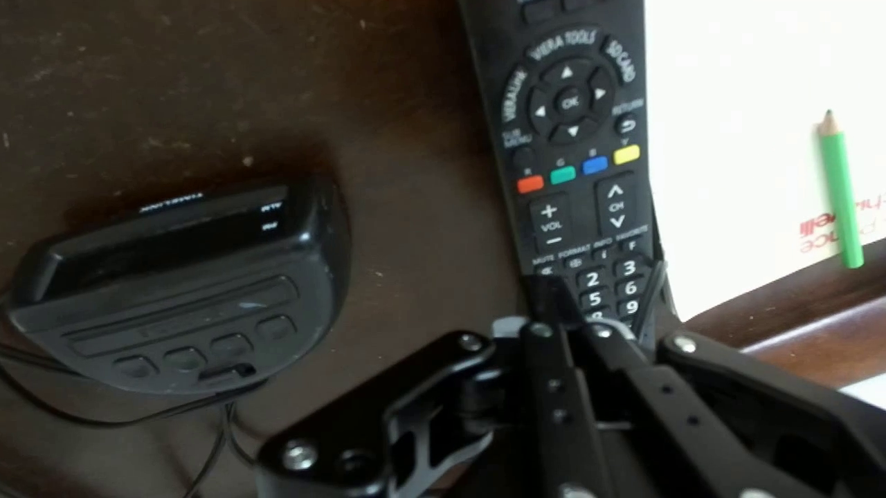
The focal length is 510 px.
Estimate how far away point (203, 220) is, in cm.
16.2
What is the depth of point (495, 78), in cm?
14.3
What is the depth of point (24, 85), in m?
0.150
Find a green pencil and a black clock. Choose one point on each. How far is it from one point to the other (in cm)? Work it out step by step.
Green pencil: at (842, 196), depth ≈ 20.0 cm
Black clock: at (187, 283), depth ≈ 14.7 cm
Gap across the image ≈ 23.3 cm
Depth gap = 20.0 − 14.7 = 5.3 cm
Straight-line distance = √(gap across the image² + depth gap²) = √(23.3² + 5.3²) = 23.9 cm
